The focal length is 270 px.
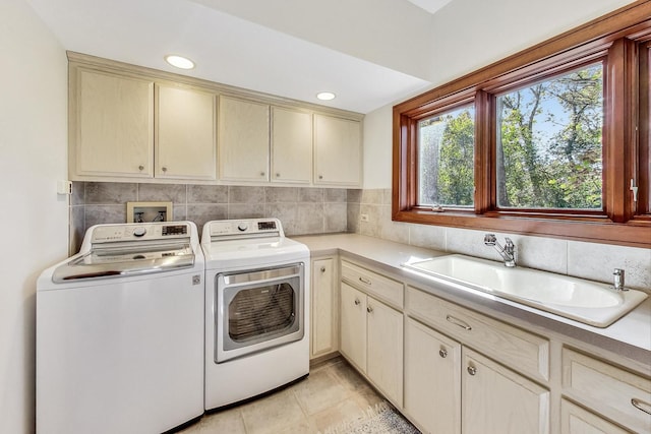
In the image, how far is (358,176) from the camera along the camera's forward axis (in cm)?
262

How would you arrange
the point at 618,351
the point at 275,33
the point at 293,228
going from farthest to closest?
the point at 293,228
the point at 275,33
the point at 618,351

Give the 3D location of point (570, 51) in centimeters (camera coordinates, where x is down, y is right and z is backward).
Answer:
(-78, 115, -128)

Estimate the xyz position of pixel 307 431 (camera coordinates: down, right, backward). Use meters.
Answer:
(1.19, -0.10, -1.50)

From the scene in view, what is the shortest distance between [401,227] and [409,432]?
135 centimetres

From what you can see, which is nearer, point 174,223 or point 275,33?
point 275,33

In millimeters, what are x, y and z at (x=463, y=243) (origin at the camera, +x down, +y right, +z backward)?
(174, 908, -1780)

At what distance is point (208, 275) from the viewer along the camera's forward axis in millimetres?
1537

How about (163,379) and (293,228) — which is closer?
(163,379)

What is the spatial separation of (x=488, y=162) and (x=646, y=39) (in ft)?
2.50

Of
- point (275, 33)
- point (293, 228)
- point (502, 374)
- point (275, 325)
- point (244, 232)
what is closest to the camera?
point (502, 374)

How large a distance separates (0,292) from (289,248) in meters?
1.27

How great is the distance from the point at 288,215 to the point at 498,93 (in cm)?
182

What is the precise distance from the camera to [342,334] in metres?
2.06

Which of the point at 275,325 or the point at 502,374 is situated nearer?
the point at 502,374

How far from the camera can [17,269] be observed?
1122 millimetres

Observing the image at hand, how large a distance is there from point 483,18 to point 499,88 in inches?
16.7

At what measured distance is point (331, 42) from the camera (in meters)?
1.45

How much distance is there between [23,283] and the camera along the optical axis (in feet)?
3.84

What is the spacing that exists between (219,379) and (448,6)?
2.78 m

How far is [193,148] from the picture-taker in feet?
6.15

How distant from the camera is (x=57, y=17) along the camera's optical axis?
4.09ft

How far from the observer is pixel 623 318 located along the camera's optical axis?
33.7 inches
